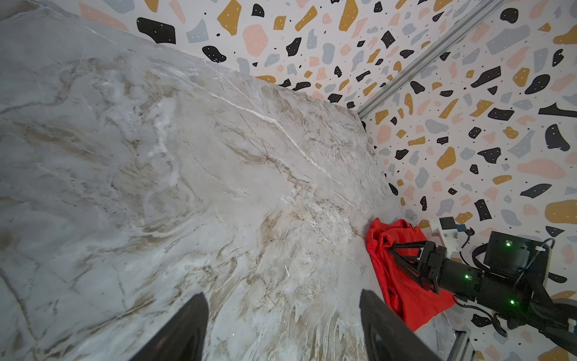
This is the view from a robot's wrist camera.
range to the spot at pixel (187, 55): 36.9 cm
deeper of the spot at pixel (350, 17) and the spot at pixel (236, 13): The spot at pixel (350, 17)
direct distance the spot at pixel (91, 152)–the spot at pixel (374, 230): 52.2 cm
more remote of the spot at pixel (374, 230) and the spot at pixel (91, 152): The spot at pixel (374, 230)
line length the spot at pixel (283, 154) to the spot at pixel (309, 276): 22.2 cm
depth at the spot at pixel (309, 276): 34.1 cm
